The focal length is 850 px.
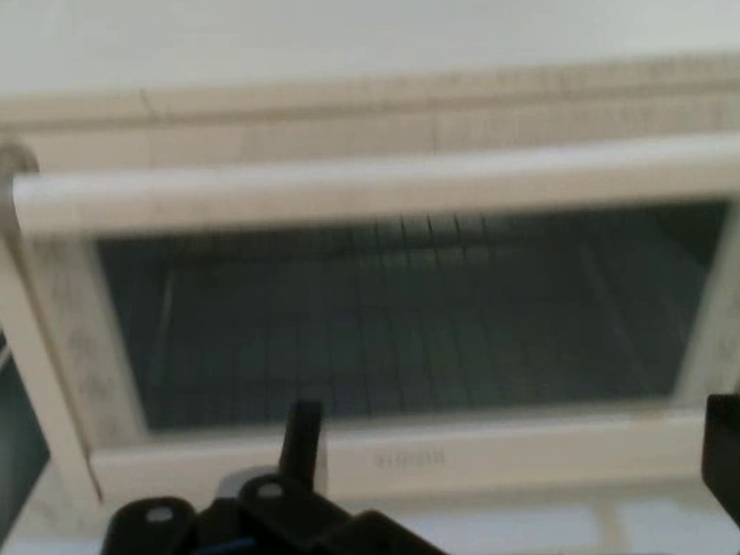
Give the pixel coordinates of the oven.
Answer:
[367,219]

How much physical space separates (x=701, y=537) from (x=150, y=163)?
37.7 centimetres

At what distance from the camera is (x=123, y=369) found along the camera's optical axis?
0.47 m

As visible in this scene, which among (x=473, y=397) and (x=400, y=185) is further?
(x=473, y=397)

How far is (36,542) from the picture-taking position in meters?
0.53

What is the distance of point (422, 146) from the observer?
40.3 centimetres

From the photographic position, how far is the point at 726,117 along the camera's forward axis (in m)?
0.40

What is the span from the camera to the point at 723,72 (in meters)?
0.39

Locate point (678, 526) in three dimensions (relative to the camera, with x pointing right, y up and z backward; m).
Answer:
(0.183, -0.148, -0.517)

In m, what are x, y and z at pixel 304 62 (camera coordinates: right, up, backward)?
(-0.030, 0.099, -0.393)

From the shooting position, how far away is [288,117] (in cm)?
39.0

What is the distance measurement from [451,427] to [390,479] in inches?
1.93

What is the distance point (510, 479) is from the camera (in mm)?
514

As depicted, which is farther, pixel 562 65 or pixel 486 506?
pixel 486 506

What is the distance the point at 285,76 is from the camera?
1.258ft

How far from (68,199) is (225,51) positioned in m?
0.10

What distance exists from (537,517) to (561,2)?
0.30 metres
